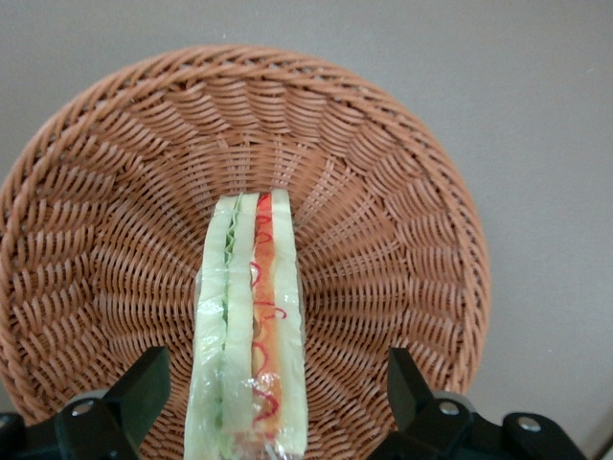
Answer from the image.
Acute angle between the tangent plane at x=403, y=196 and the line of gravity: 31 deg
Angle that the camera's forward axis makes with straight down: 9 deg
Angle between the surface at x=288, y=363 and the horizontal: 55 deg
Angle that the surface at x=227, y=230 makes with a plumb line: 33 deg
